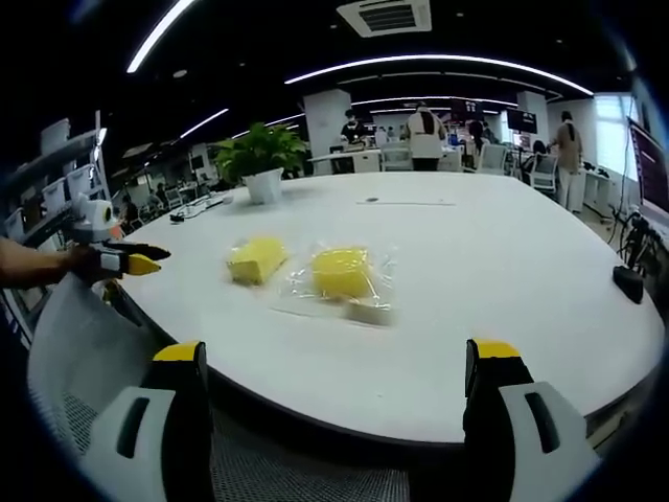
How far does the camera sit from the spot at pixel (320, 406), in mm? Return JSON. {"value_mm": 153}
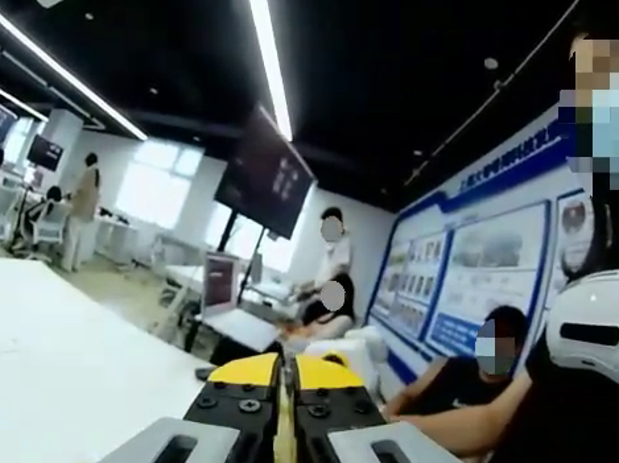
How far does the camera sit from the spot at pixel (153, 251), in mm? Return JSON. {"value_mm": 4166}
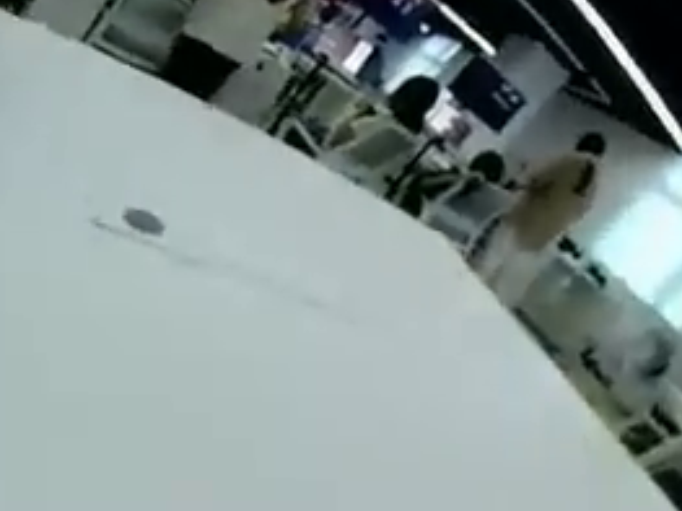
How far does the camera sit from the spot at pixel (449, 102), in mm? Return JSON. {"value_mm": 3671}
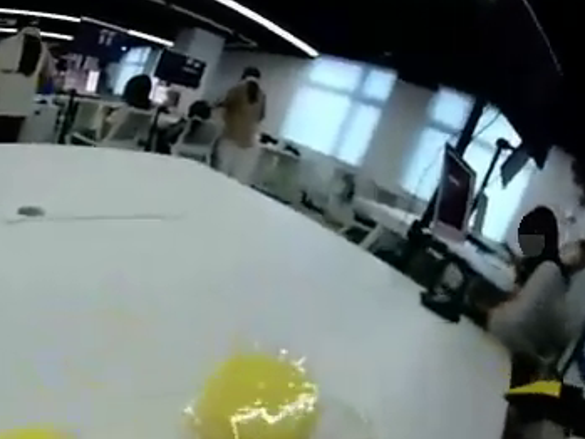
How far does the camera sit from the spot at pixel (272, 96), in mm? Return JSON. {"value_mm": 5736}
